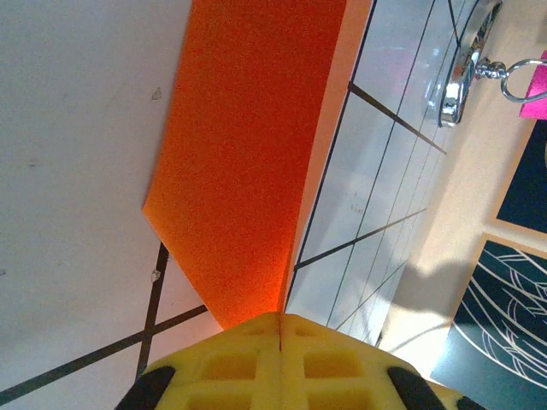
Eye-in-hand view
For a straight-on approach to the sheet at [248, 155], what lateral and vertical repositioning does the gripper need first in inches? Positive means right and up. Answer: -0.3, 1.8
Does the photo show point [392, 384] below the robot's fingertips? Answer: yes
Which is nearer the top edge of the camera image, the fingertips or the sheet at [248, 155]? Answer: the sheet at [248, 155]
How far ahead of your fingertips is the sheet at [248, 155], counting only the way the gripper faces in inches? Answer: 0.5
